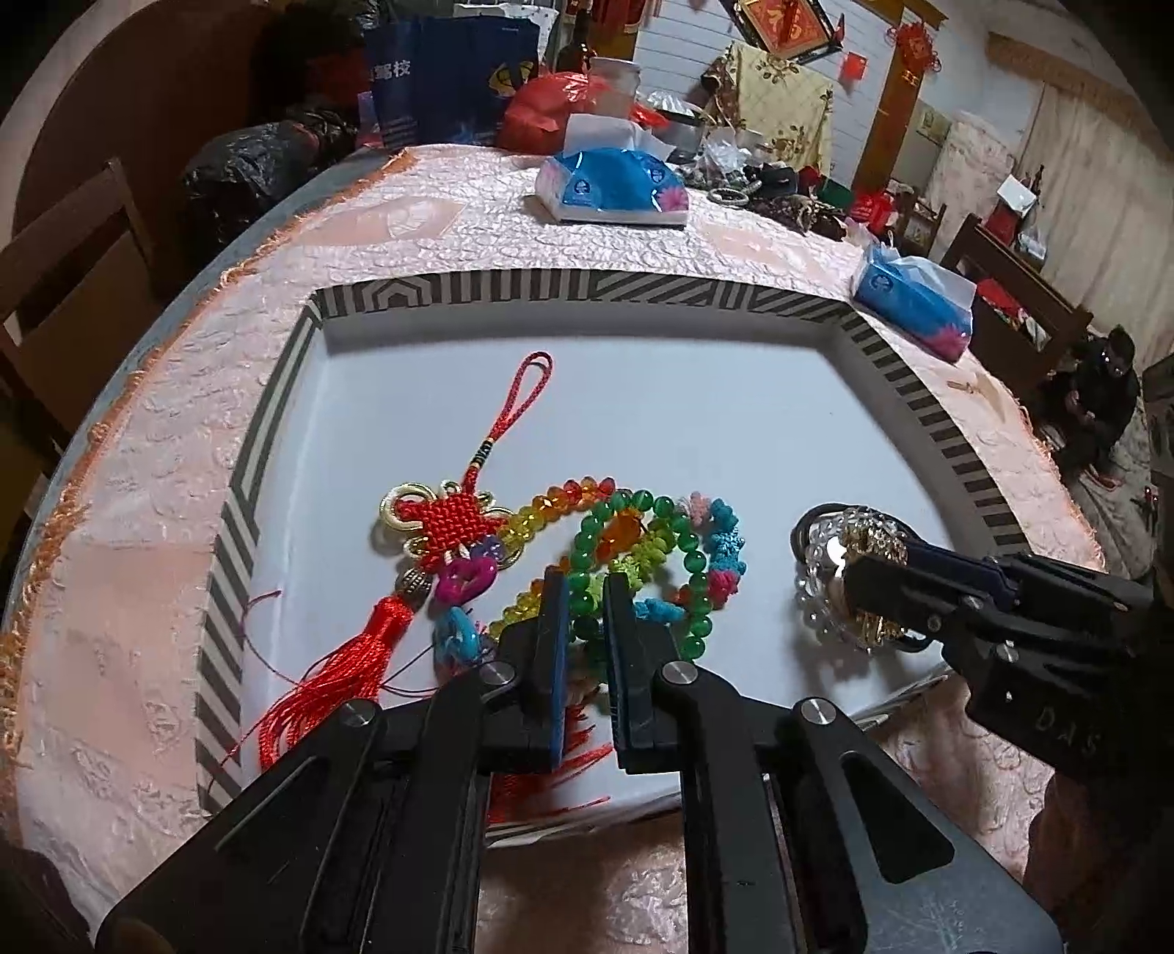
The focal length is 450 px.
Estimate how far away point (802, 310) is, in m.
0.257
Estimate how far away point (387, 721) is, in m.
0.068
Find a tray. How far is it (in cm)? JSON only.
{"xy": [772, 402], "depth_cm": 22.5}
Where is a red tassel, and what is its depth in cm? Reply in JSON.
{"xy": [352, 671], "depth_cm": 10.7}
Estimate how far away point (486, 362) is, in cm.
21.3
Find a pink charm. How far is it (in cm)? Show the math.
Position in the image: (467, 577)
Edges: (464, 558), (466, 603)
Size in the image = √((466 - 464)² + (603 - 558)²) = 45 px
Actual size ≈ 1.4 cm
Depth = focal length · actual size / size in the image = 450 · 1.4 / 45 = 14.0 cm
